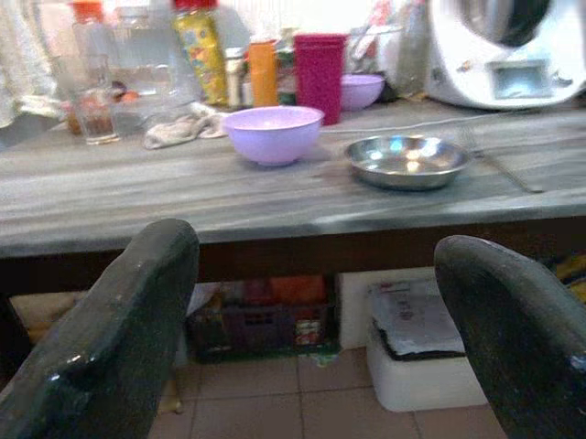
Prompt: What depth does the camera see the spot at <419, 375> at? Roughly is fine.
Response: 85 cm

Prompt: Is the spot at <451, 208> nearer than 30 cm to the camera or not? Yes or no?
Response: no

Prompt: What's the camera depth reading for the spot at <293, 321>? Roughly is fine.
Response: 102 cm

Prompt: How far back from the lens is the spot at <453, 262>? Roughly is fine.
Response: 9 cm

